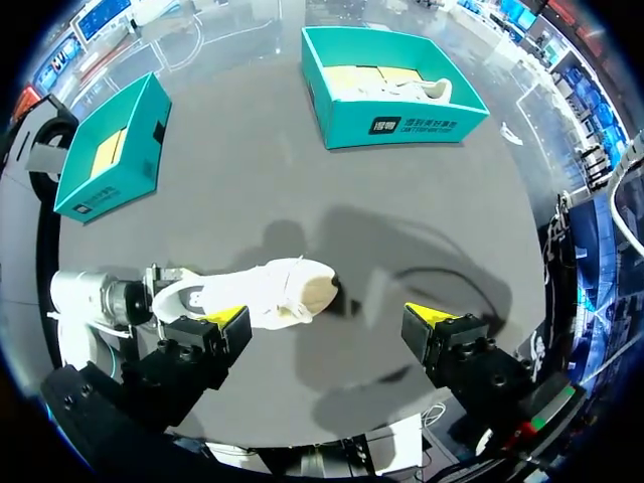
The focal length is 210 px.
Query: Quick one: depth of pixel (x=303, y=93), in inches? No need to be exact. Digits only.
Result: 17
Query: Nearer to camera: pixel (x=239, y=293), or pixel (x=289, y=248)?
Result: pixel (x=239, y=293)
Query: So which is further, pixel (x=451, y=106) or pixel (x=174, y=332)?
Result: pixel (x=451, y=106)
